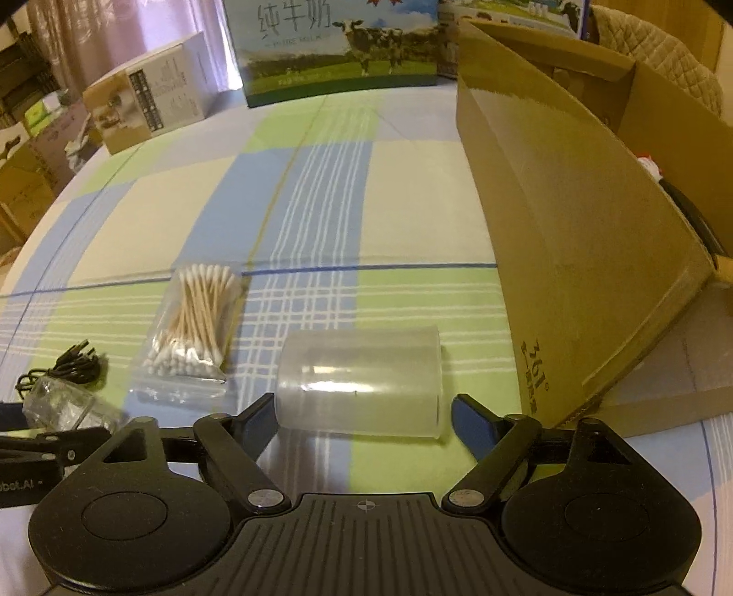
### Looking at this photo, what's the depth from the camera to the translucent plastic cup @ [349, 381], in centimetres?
About 12.9 cm.

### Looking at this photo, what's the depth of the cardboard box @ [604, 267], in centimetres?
About 8.1 cm.

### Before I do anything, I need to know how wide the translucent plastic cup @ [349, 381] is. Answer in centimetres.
About 4.3 cm.

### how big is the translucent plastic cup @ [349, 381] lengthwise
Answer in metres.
About 0.063 m.

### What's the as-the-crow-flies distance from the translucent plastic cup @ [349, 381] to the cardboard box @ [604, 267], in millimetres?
About 97 mm.

